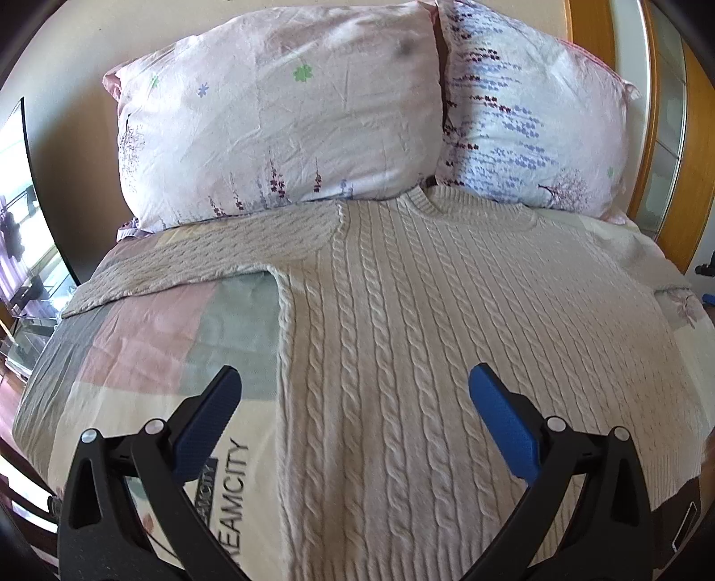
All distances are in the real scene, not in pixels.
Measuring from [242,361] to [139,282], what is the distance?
0.217m

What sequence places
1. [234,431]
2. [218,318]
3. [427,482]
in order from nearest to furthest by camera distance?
[427,482], [234,431], [218,318]

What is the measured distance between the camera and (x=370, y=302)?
242 mm

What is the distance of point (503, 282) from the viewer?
26.0 cm

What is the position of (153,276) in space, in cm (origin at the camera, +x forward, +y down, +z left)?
(28.9, -2.2, 26.3)

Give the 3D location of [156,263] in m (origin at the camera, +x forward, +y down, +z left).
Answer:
(0.310, -0.042, 0.277)

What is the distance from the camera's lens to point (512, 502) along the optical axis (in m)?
0.110

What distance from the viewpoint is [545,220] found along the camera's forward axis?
0.374 m

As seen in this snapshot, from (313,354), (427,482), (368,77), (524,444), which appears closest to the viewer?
(524,444)

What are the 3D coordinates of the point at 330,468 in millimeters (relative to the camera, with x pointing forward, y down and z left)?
(136, 100, 15)

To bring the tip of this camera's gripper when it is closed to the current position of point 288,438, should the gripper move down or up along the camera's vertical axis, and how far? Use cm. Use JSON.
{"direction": "down", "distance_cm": 5.3}

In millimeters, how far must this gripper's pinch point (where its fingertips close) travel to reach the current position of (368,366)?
65

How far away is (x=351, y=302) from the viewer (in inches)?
9.52

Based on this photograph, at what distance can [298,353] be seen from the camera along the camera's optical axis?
197 mm

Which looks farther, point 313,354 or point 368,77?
point 368,77

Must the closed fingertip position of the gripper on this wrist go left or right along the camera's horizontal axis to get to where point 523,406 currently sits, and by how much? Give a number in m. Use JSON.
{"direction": "right", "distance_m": 0.057}

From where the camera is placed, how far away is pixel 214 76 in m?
0.248

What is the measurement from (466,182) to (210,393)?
457 mm

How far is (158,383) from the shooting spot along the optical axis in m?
0.184

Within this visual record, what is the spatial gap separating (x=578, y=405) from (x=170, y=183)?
1.786 ft

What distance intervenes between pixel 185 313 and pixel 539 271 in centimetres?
39.5

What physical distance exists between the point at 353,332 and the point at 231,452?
0.130 meters

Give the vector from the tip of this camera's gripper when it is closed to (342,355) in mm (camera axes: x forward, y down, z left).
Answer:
(71, 11, 10)

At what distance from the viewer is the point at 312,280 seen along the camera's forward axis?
0.857 feet

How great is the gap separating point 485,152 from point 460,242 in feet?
0.665

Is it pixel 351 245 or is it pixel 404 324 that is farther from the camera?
pixel 351 245

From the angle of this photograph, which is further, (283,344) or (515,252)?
(515,252)
